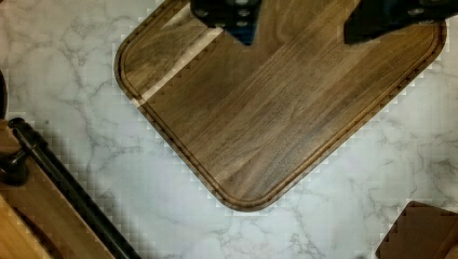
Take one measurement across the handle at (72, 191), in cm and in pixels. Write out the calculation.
Real span ≈ 2.0 cm
Edges: (66, 197), (80, 185)
Apparent span = sqrt((80 - 66)^2 + (197 - 185)^2) = 18 px
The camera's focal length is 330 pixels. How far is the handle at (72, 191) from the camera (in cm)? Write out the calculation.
Distance = focal length * real span / apparent span = 330 * 2.0 / 18 = 36.7 cm
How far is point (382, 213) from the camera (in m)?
0.44
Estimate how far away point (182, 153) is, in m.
0.46
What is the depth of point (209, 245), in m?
0.46
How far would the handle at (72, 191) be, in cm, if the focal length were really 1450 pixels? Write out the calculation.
Distance = focal length * real span / apparent span = 1450 * 2.0 / 18 = 161.1 cm
